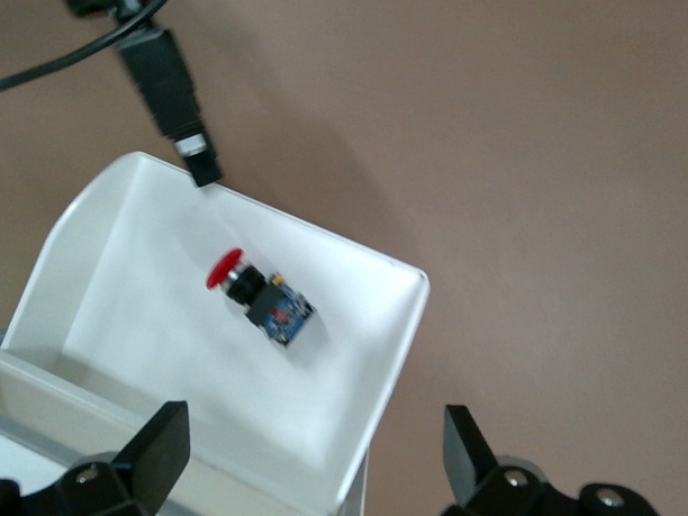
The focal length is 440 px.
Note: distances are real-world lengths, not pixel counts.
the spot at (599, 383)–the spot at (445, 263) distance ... 8.0in
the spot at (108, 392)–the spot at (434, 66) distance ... 17.8in
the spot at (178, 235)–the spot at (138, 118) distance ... 9.6in
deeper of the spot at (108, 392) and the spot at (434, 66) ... the spot at (434, 66)
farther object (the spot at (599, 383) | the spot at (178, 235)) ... the spot at (599, 383)
